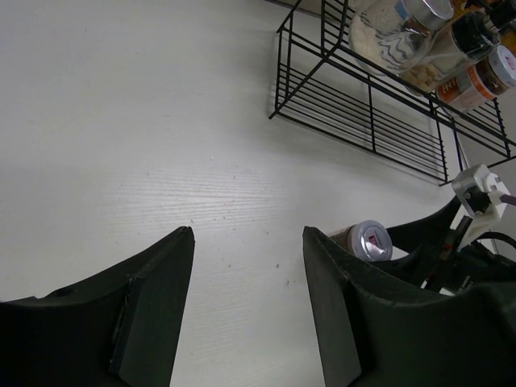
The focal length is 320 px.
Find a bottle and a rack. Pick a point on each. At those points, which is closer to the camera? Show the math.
Bottle: at (393, 32), depth: about 36.5 cm
Rack: at (323, 106), depth: about 57.2 cm
Depths: 36.5 < 57.2
Answer: bottle
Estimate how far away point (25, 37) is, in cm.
36.3
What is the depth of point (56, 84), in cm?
36.3
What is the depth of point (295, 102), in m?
0.540
